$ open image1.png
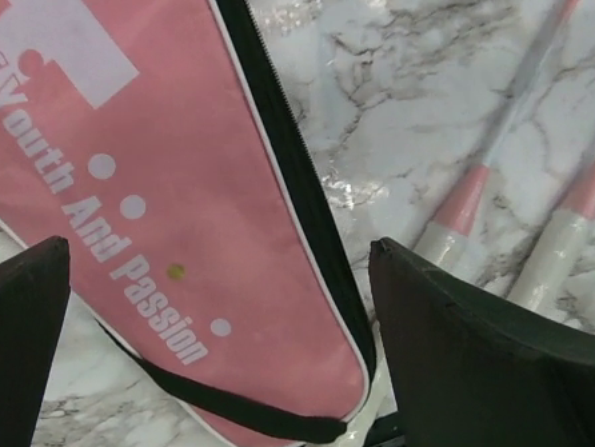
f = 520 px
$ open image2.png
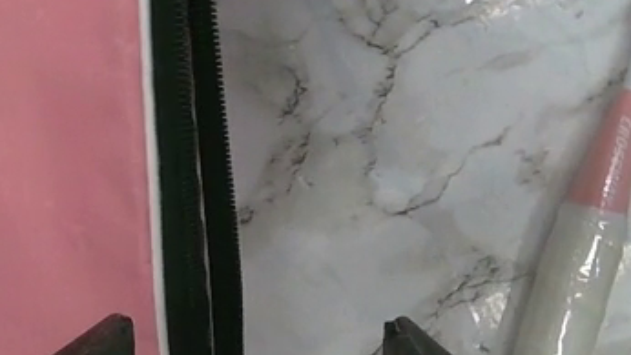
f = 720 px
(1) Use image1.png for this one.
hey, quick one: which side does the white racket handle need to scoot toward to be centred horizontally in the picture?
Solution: Left.
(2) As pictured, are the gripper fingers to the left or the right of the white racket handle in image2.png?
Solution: Left.
